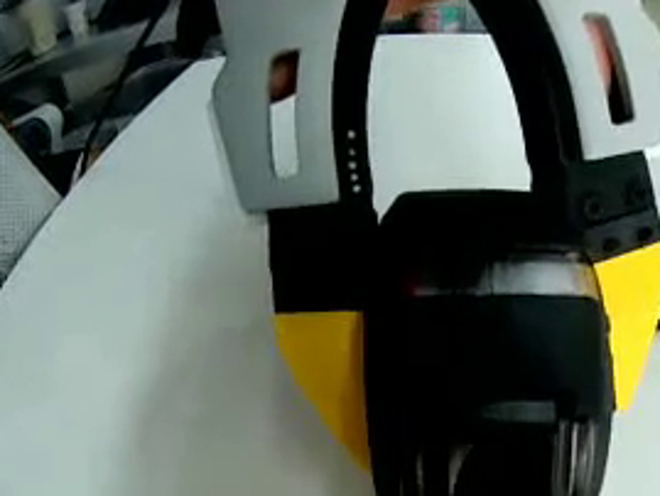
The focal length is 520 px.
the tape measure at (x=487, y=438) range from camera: 7.2 cm
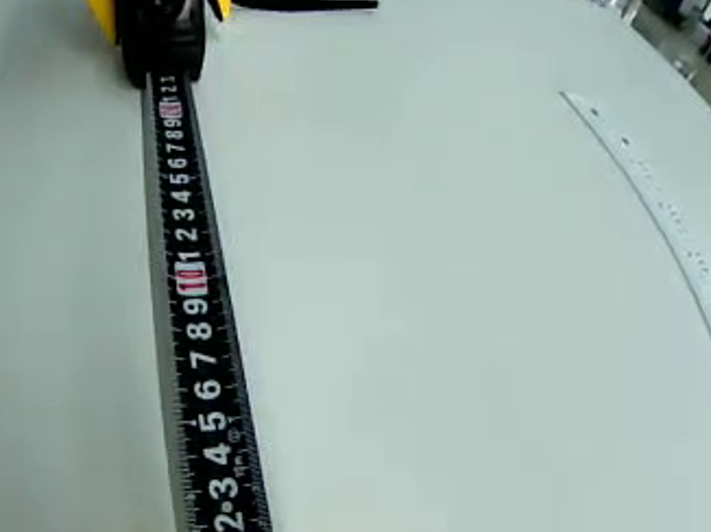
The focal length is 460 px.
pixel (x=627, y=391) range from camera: 19.0 cm
